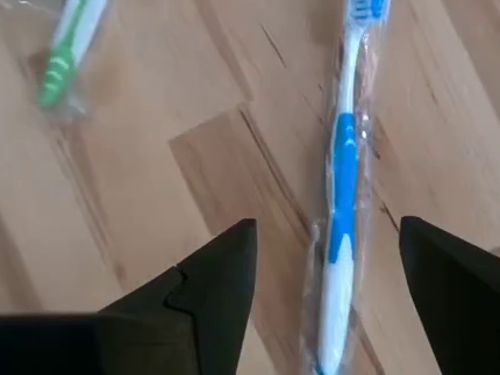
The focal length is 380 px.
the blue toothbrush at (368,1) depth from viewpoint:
14.4 cm
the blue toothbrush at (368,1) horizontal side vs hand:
Right
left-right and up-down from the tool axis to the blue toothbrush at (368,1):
1.6 cm right; 6.4 cm up
